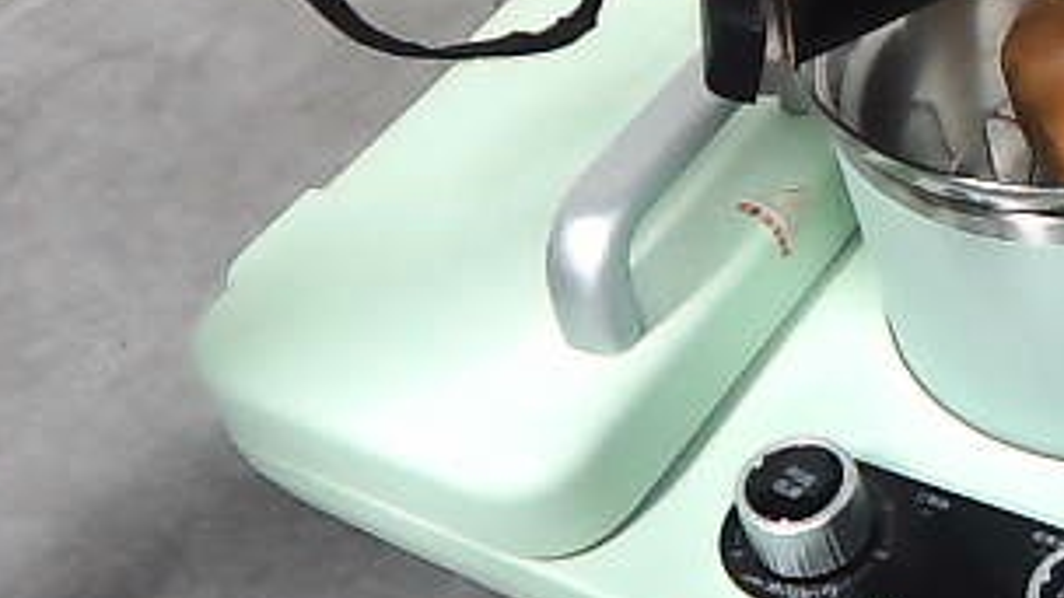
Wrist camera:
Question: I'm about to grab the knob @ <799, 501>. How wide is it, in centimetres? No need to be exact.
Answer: 3

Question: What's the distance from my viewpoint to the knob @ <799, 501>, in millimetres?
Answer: 397

